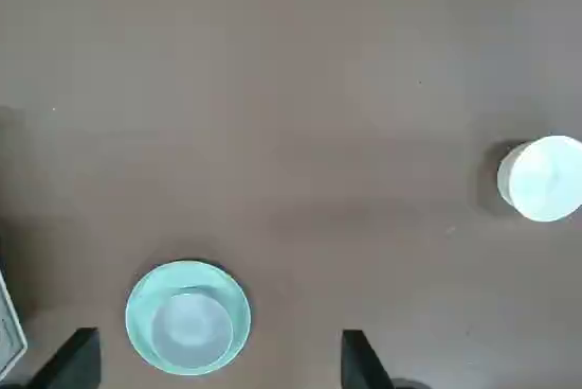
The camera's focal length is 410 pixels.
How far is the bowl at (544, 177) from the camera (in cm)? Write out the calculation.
Physical span ≈ 11.9 cm
Opposite edges: (539, 138), (539, 222)
Span in the image = 222 − 138 = 84 px
Depth = focal length × physical span / span in the image = 410 × 11.9 / 84 = 58.1 cm
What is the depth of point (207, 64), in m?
0.56
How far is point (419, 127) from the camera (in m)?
0.59
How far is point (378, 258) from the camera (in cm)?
62.1
